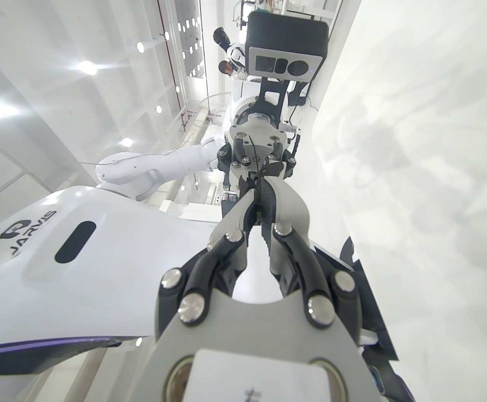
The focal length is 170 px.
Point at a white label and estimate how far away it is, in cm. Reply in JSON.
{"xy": [220, 376], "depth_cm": 4.4}
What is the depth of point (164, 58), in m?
5.20
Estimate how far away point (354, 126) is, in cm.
35.2
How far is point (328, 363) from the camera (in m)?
0.05
